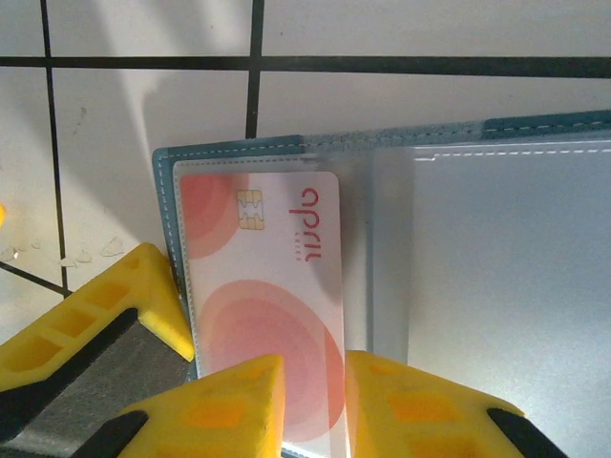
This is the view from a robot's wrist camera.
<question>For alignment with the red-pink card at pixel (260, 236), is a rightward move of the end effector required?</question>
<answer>Nope.</answer>
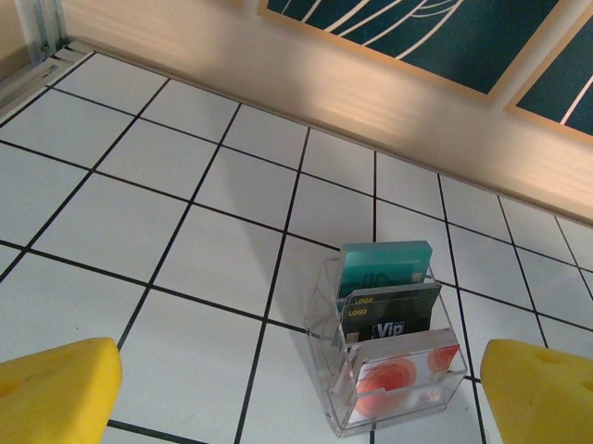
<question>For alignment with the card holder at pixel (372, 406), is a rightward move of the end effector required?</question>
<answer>Yep.</answer>
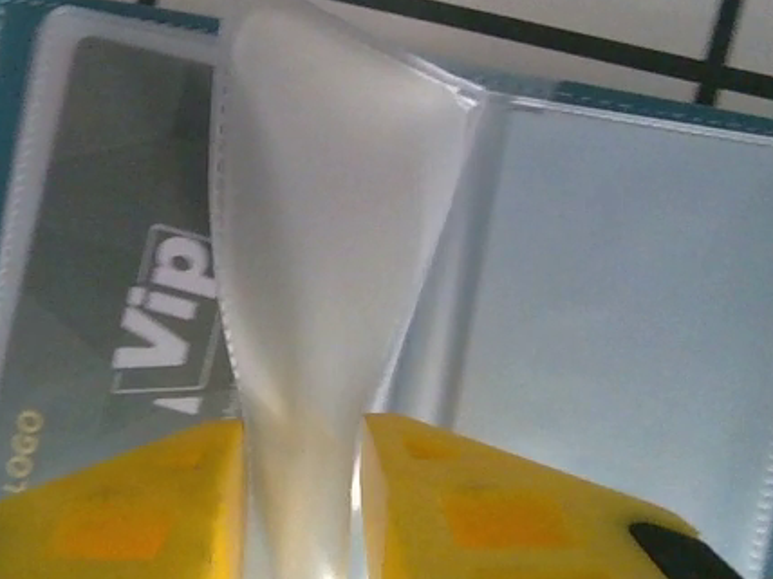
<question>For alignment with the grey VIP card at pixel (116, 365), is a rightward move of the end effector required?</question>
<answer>Nope.</answer>
